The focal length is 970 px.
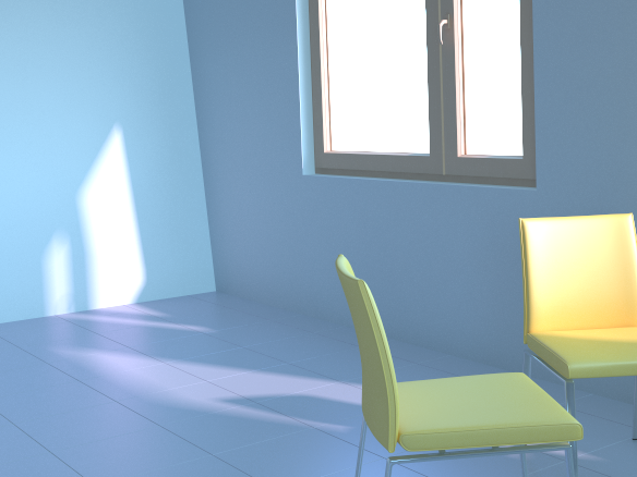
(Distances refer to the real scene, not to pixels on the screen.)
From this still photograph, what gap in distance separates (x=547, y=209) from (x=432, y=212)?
604 mm

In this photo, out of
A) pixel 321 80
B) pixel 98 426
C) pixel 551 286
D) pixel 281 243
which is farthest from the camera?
pixel 281 243

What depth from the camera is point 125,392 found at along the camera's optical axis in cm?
369

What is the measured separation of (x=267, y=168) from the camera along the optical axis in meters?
5.04

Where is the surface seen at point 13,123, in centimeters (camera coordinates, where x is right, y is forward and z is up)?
(-159, 495, 60)

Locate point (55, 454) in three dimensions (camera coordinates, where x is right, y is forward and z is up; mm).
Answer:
(-830, 3049, -680)

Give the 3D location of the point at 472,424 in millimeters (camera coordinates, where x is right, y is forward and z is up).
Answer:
(324, 2101, -392)

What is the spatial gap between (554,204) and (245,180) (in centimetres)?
209

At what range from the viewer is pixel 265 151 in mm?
5038

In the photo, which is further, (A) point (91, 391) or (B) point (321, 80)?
(B) point (321, 80)

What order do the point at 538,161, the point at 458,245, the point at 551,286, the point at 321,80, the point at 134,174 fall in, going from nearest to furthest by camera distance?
the point at 551,286 < the point at 538,161 < the point at 458,245 < the point at 321,80 < the point at 134,174

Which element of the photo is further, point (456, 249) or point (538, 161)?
point (456, 249)

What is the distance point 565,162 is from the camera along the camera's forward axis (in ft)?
11.5

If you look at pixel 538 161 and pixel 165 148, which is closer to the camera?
pixel 538 161

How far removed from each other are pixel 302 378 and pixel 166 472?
1015 mm

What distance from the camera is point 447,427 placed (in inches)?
82.3

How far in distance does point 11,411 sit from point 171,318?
1500 mm

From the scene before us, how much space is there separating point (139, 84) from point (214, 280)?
1.21 m

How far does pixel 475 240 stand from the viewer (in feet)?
12.8

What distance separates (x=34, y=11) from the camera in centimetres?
503

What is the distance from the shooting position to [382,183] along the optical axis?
170 inches

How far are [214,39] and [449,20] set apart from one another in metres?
1.80

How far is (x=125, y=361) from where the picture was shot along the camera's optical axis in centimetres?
414
